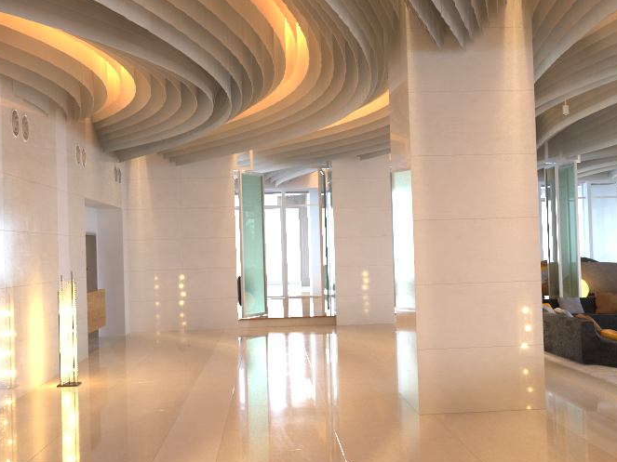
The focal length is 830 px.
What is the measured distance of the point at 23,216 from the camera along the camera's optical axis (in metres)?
10.2

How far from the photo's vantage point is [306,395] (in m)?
9.20

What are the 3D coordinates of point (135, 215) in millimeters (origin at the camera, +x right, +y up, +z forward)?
(-3672, 335, 17635)

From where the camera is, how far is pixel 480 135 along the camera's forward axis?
801 centimetres

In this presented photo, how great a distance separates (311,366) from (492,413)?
400 cm

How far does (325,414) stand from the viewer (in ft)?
26.6

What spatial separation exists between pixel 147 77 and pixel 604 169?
15.2 m

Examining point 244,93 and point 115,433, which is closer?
point 115,433

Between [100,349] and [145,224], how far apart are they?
153 inches

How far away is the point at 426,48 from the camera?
26.3ft

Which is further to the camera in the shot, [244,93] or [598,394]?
[244,93]

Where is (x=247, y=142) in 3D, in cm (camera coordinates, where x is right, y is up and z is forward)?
(-112, 161, 1511)

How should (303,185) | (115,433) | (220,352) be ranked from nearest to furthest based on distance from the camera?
(115,433), (220,352), (303,185)

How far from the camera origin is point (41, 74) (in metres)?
9.66

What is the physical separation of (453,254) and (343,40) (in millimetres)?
2645

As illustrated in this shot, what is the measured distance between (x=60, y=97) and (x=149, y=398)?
4.38 m

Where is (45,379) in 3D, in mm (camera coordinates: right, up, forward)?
(-3442, -1948, 10890)

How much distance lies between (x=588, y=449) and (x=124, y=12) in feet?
16.3

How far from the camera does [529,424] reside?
732 centimetres

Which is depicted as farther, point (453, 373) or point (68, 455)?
point (453, 373)

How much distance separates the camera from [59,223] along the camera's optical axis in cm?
1185

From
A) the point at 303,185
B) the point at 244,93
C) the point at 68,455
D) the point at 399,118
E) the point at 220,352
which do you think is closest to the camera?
the point at 68,455

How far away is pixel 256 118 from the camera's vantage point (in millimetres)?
13938
